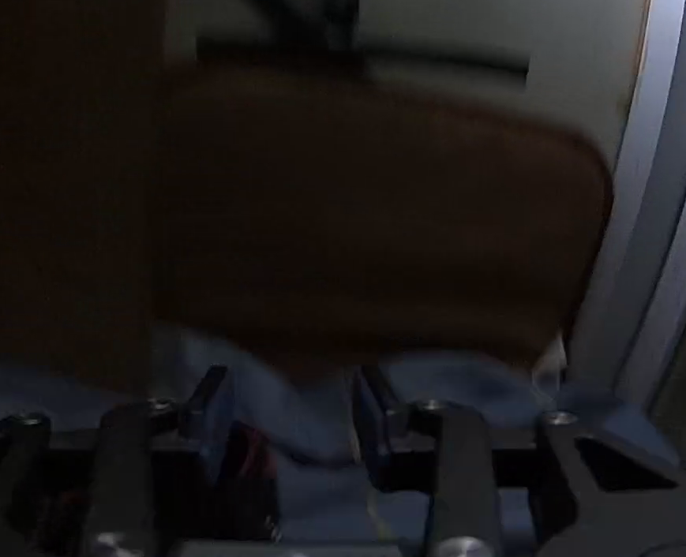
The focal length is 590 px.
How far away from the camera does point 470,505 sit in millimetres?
69

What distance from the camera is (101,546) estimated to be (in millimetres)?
56

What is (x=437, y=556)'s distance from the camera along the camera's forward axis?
60 millimetres

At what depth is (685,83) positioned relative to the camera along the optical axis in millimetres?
399

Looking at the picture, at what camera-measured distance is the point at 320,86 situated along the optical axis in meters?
0.36

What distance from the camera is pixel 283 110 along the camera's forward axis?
0.36 m

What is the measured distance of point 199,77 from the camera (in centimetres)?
34.9

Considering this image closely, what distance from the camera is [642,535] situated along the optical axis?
6.2 centimetres

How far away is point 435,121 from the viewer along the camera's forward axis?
382 millimetres
